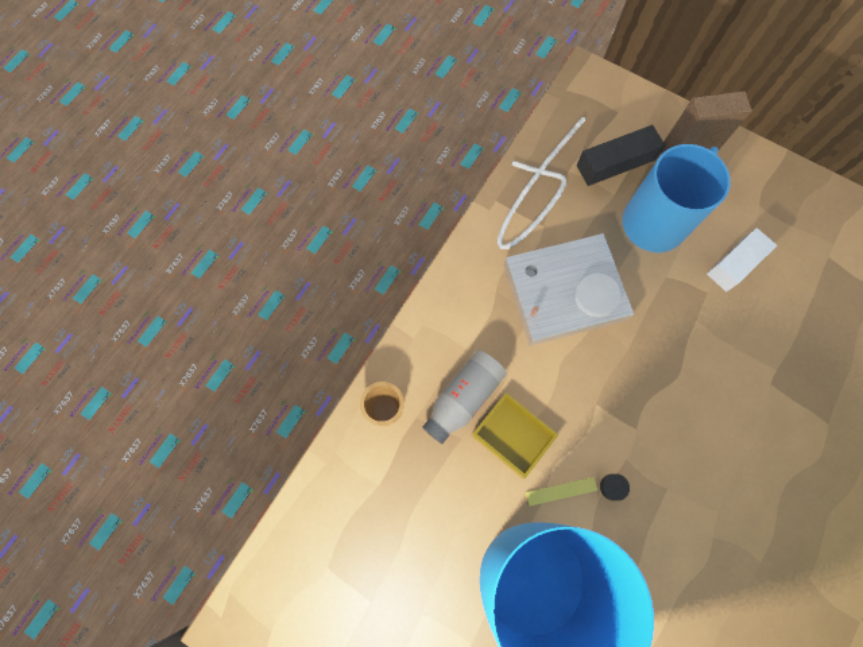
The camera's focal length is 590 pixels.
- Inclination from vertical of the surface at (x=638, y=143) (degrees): 90
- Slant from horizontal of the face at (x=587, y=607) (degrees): 86
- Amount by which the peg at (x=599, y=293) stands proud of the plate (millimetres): 14
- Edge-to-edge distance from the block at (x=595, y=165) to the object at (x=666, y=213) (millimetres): 38
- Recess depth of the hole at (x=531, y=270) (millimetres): 13
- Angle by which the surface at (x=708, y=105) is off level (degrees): 0
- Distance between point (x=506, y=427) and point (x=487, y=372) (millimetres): 75
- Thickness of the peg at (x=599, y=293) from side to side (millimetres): 51
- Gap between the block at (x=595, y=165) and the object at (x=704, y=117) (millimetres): 11
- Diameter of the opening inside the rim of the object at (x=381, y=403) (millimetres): 40
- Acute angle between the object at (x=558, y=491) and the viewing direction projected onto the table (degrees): 77
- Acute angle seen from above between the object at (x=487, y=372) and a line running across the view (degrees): 51
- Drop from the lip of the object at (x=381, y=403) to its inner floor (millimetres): 45
